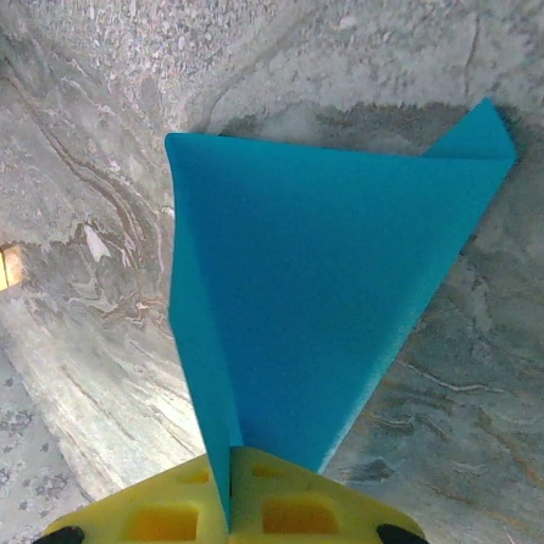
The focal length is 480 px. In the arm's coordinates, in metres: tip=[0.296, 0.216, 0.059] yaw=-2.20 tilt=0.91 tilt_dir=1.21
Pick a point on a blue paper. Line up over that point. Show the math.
Blue paper: at (314, 253)
Where the gripper would land: (338, 390)
Error right in the picture: about -0.012 m
Error up in the picture: about 0.031 m
Picture right, in the arm's axes = (cos(yaw), sin(yaw)) = (cos(-2.20), sin(-2.20)) = (-0.589, -0.808)
Picture up, in the arm's axes = (-sin(yaw), cos(yaw)) = (0.808, -0.589)
Move = error right * picture right + error up * picture up = -0.012 * (-0.589, -0.808) + 0.031 * (0.808, -0.589) = (0.032, -0.009) m
Goal = tip + move = (0.296, 0.216) + (0.032, -0.009) = (0.328, 0.207) m
Distance to move = sqrt(0.032^2 + (-0.009)^2) = 0.033 m
Lined up before the move (within 0.02 m)? 0.033 >= 0.02, so no
